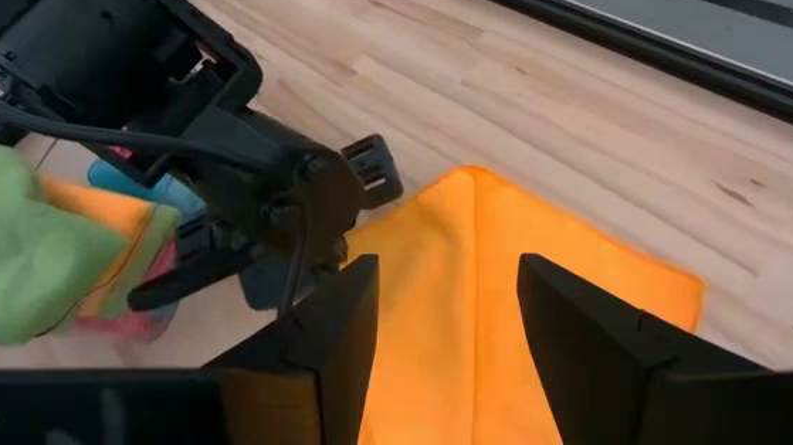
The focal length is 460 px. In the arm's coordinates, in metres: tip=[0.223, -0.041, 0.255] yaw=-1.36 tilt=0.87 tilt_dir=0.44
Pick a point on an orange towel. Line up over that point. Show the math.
Orange towel: pixel (114, 210)
Where the gripper would land: (522, 380)
Gap right in the picture ≈ -0.311 m
Gap up in the picture ≈ 0.129 m
Picture right, in the arm's axes = (cos(yaw), sin(yaw)) = (cos(-1.36), sin(-1.36)) = (0.209, -0.978)
Picture up, in the arm's axes = (-sin(yaw), cos(yaw)) = (0.978, 0.209)
Move = gap right · picture right + gap up · picture up = -0.311 · (0.209, -0.978) + 0.129 · (0.978, 0.209) = (0.061, 0.331) m
Goal = tip + move = (0.223, -0.041) + (0.061, 0.331) = (0.284, 0.290) m
Length of the move = √(0.061² + 0.331²) = 0.337 m
Lined up already (within 0.02 m)? 0.337 ≥ 0.02, so no
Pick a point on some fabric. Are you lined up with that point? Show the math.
Fabric: pixel (454, 389)
Where the gripper would land: (522, 380)
Gap right in the picture ≈ -0.050 m
Gap up in the picture ≈ -0.005 m
Picture right, in the arm's axes = (cos(yaw), sin(yaw)) = (cos(-1.36), sin(-1.36)) = (0.209, -0.978)
Picture up, in the arm's axes = (-sin(yaw), cos(yaw)) = (0.978, 0.209)
Move = gap right · picture right + gap up · picture up = -0.050 · (0.209, -0.978) + (-0.005) · (0.978, 0.209) = (-0.015, 0.048) m
Goal = tip + move = (0.223, -0.041) + (-0.015, 0.048) = (0.208, 0.007) m
Length of the move = √((-0.015)² + 0.048²) = 0.050 m
Lined up (within 0.02 m)? 0.050 ≥ 0.02, so no
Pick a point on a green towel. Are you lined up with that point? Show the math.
Green towel: pixel (39, 252)
Where the gripper would land: (522, 380)
Gap right in the picture ≈ -0.331 m
Gap up in the picture ≈ 0.082 m
Picture right, in the arm's axes = (cos(yaw), sin(yaw)) = (cos(-1.36), sin(-1.36)) = (0.209, -0.978)
Picture up, in the arm's axes = (-sin(yaw), cos(yaw)) = (0.978, 0.209)
Move = gap right · picture right + gap up · picture up = -0.331 · (0.209, -0.978) + 0.082 · (0.978, 0.209) = (0.011, 0.341) m
Goal = tip + move = (0.223, -0.041) + (0.011, 0.341) = (0.234, 0.300) m
Length of the move = √(0.011² + 0.341²) = 0.341 m
Lined up (within 0.02 m)? 0.341 ≥ 0.02, so no
